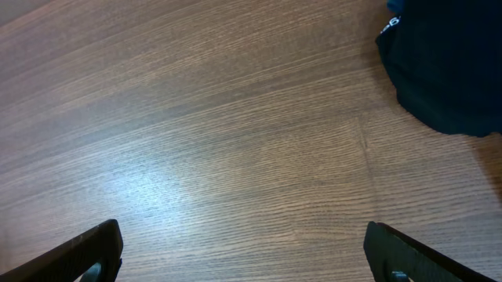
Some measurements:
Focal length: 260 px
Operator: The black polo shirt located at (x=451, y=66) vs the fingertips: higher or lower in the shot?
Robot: higher
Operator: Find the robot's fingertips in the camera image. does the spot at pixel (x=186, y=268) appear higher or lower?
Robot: lower
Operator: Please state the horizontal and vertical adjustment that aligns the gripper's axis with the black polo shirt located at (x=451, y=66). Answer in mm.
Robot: right 159 and up 42
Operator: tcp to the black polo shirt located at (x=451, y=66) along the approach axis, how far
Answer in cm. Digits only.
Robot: 13.5
